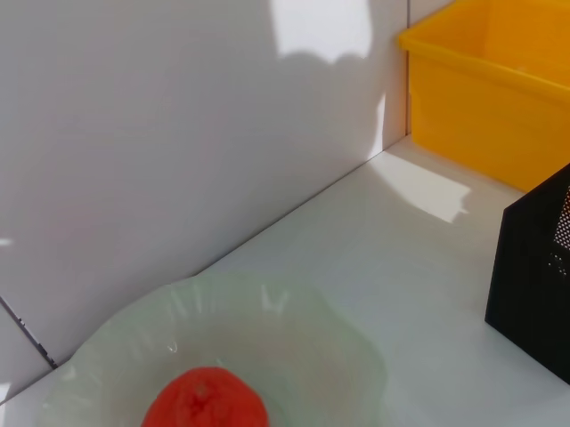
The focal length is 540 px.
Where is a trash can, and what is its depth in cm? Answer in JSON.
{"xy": [499, 89], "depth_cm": 43.3}
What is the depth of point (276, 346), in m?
0.395
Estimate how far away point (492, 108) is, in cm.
45.1
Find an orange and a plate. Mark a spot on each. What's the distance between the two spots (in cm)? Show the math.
Orange: at (206, 403), depth ≈ 30.6 cm
Plate: at (303, 321), depth ≈ 39.6 cm
Offset across the image ≈ 6.5 cm
Depth offset = 39.6 - 30.6 = 9.0 cm
Distance = √(offset across the image² + depth offset²) = √(6.5² + 9.0²) = 11.1 cm
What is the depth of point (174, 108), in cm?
38.0
